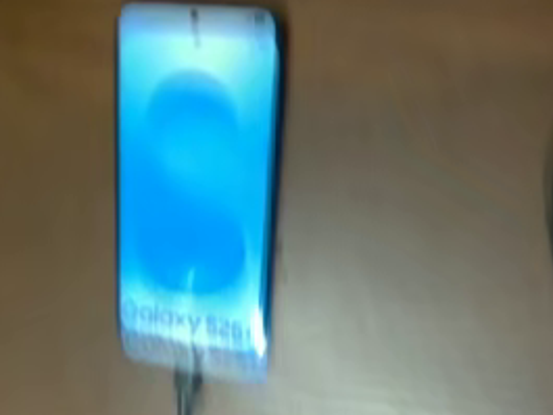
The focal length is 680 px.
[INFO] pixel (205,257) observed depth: 29.9 cm
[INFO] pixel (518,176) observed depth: 26.5 cm
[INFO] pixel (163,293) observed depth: 30.9 cm
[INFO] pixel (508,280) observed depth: 27.4 cm
